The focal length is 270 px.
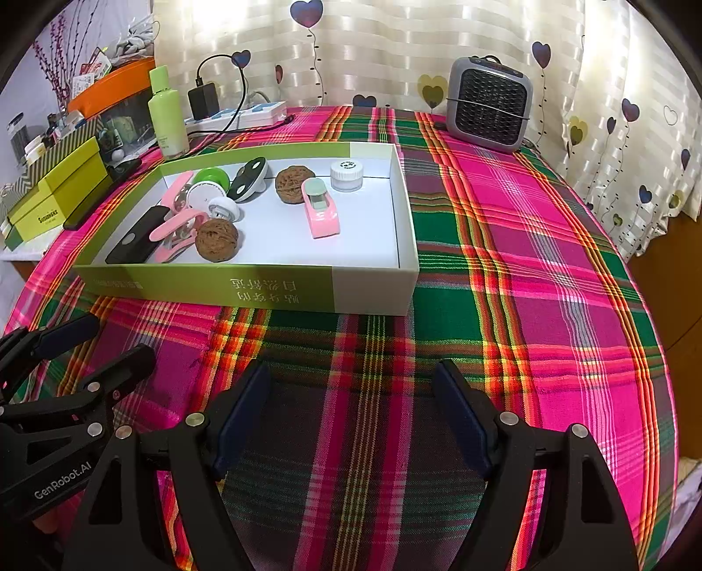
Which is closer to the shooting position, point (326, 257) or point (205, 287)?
point (205, 287)

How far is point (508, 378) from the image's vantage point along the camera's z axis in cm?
11.5

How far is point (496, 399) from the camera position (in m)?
0.11

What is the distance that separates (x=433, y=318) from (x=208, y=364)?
0.12 metres

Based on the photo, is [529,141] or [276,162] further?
[529,141]

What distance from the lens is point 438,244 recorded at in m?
0.17

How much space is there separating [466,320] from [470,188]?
6.04 inches

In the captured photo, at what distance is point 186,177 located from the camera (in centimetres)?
19.7

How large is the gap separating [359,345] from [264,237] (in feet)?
0.34

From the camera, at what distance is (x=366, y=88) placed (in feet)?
1.32

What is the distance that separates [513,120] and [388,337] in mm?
347

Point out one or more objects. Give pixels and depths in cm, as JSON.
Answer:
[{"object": "little heater", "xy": [487, 102], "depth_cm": 25.4}, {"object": "loud plaid cloth", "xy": [526, 263], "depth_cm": 16.4}]

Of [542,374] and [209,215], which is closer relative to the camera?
[542,374]

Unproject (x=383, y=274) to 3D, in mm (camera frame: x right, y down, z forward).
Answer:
(15, -9, 113)

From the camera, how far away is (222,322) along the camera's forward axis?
137mm

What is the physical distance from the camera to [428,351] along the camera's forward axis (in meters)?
0.13

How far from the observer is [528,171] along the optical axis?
273 millimetres

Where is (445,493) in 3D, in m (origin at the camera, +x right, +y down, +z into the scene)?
(0.040, 0.083, 0.085)
